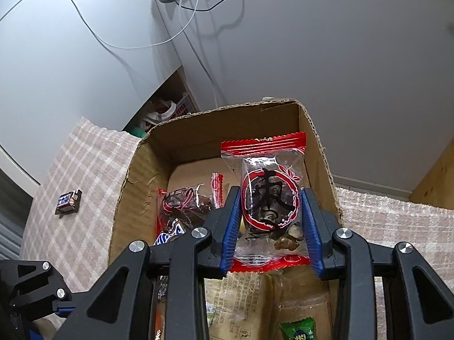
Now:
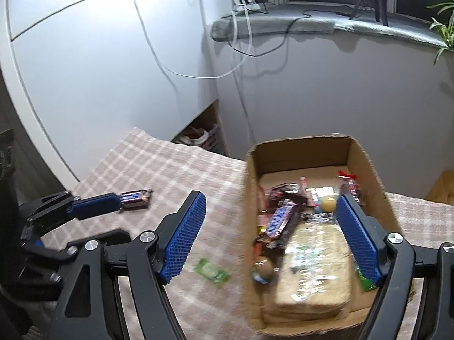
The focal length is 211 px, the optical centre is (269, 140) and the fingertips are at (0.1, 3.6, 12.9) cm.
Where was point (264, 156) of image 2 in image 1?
[169, 140]
